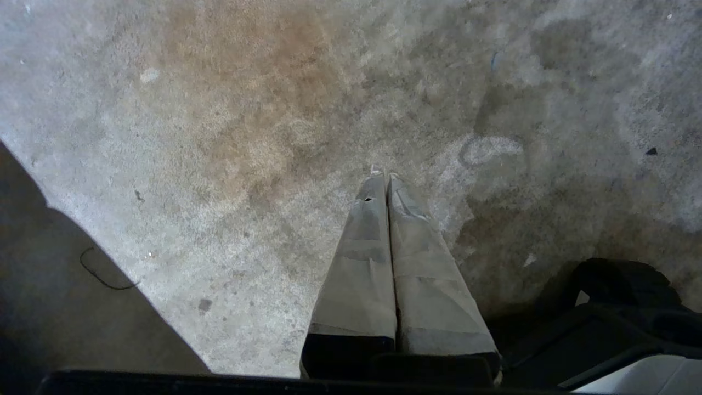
The range from the camera to the point at (232, 319) is 22 inches.
Relative to the camera, the point at (468, 68) sits at a depth of 18 inches.
The range from the camera to the point at (216, 247) is 21 inches.
